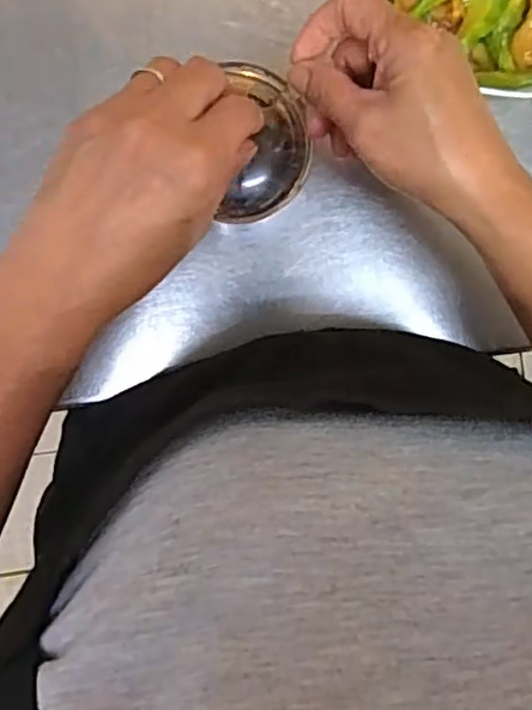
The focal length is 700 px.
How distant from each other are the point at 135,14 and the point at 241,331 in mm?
205

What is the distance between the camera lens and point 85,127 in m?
0.28

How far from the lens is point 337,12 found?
12.35 inches

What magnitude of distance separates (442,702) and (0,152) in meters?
0.38

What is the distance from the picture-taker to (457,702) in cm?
17.4

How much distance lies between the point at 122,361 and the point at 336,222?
157 mm

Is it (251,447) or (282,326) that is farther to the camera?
(282,326)

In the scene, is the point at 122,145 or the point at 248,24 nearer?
the point at 122,145

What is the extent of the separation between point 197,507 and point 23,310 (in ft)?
0.43

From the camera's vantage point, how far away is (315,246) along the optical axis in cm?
43.3

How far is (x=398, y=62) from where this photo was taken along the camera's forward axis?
297mm

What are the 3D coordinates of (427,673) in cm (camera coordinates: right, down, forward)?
(4.0, 7.6, 17.9)

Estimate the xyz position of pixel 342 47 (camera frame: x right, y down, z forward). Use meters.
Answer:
(0.038, -0.153, 0.332)

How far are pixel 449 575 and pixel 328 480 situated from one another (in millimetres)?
41

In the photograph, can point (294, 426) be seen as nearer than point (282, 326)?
Yes

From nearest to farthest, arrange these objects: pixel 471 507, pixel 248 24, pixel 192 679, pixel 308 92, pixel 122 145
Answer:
pixel 192 679, pixel 471 507, pixel 122 145, pixel 308 92, pixel 248 24

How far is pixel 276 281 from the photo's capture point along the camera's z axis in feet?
1.44

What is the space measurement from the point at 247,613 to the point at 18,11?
1.241ft

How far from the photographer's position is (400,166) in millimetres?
310

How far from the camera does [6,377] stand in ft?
0.97

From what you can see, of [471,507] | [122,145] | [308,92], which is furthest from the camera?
[308,92]

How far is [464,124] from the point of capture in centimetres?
30.2

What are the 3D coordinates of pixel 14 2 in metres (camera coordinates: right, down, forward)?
(-0.151, -0.213, 0.406)
